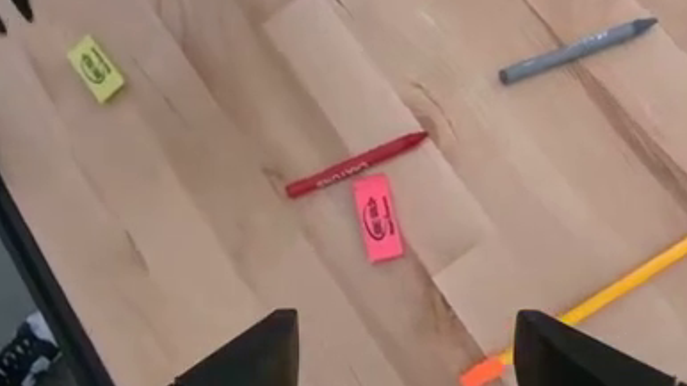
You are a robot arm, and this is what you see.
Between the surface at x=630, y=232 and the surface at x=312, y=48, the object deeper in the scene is the surface at x=312, y=48.
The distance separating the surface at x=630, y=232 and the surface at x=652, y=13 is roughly 12.4 cm.
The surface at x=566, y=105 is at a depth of 32.3 cm.
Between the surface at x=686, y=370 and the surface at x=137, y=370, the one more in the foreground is the surface at x=686, y=370.
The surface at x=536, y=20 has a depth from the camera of 33.6 cm.
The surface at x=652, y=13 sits 32.3 cm from the camera.
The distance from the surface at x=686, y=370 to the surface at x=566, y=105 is 15.4 cm.
